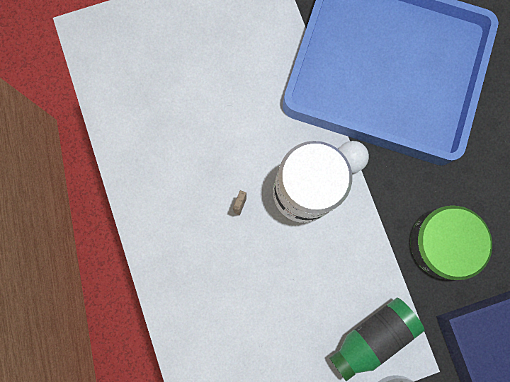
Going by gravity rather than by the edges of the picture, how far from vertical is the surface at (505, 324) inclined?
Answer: 90°.
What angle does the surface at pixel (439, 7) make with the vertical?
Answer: 0°.
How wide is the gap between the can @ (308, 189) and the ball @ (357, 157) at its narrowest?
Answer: 14 millimeters.
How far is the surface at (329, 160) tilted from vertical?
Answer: 90°.
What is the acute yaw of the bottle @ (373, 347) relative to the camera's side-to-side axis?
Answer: 35°.
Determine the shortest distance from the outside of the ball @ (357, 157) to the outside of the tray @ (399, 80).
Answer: 10 millimeters.
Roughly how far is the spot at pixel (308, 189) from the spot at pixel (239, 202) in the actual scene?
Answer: 88 millimeters.
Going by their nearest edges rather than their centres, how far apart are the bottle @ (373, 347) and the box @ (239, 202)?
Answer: 183 millimeters.
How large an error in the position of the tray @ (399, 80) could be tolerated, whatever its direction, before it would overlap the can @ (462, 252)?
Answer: 54 millimeters.
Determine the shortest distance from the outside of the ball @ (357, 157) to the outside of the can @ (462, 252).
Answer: 90 millimeters.
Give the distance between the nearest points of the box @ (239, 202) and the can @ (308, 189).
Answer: 32 millimeters.
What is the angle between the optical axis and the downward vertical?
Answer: 9°.
